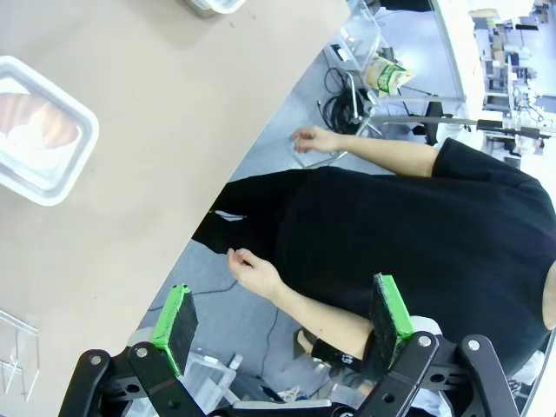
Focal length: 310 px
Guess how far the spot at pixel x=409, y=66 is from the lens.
Roughly 244.6 centimetres.
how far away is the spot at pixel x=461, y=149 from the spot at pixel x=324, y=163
Roughly 156.0 centimetres.
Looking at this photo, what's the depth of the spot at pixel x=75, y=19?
Roughly 32.4 centimetres.
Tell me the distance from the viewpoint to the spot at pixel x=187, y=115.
Roughly 48.8 centimetres.
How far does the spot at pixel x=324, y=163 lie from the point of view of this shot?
Roughly 211.5 centimetres.
